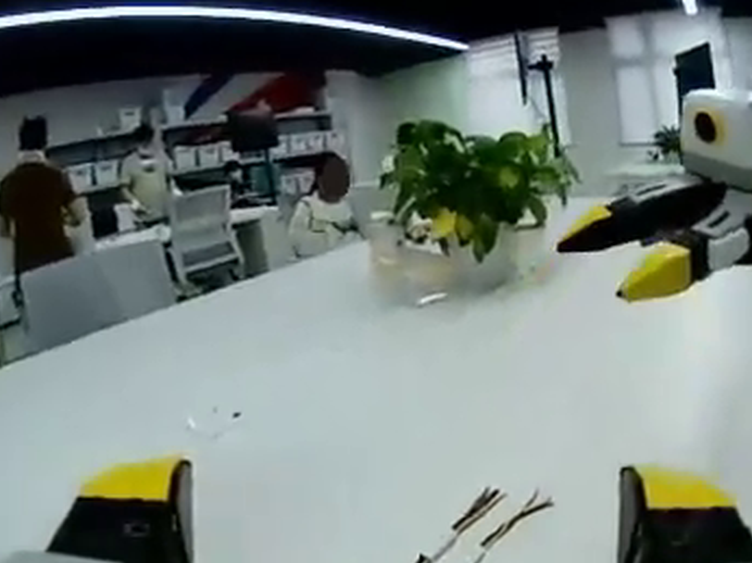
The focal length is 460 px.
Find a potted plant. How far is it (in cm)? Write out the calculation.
Location: (479, 188)
Opposite edges: (472, 254), (483, 138)
Size in the image = √((483 - 472)² + (254 - 138)²) = 117 px
True size ≈ 22.1 cm
Depth = focal length · true size / size in the image = 460 · 22.1 / 117 = 86.9 cm
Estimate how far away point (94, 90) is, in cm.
415.5
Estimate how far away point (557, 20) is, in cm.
505.4
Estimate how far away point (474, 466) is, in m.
0.39
